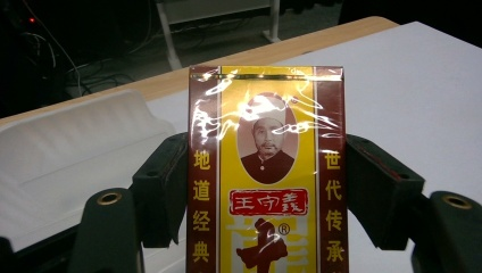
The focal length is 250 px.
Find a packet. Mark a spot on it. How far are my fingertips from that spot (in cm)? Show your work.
Where the fingertips would meet: pixel (262, 153), depth ≈ 11.4 cm
Packet: pixel (266, 216), depth ≈ 8.5 cm
Ahead = object depth − fingertip depth = 8.5 − 11.4 = -2.9 cm
Right of the fingertips ≈ -0.1 cm
Down from the fingertips ≈ 2.0 cm
Straight-line distance = √(ahead² + right² + down²) = √((-2.9)² + (-0.1)² + 2.0²) = 3.5 cm
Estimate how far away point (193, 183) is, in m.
0.086
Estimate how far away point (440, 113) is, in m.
0.324
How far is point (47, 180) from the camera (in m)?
0.206
